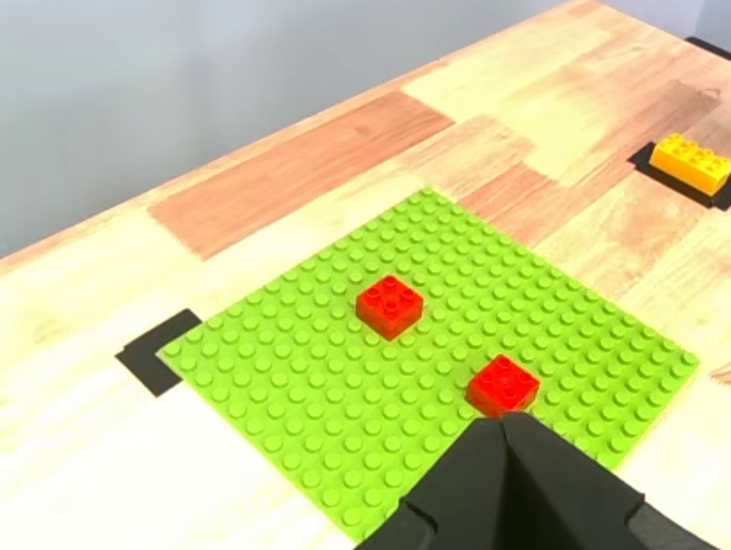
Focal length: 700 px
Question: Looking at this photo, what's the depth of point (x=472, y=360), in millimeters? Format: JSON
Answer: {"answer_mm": 451}

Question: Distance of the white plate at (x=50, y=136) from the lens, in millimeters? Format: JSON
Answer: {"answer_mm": null}

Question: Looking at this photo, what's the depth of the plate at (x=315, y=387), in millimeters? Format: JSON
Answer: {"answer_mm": 430}

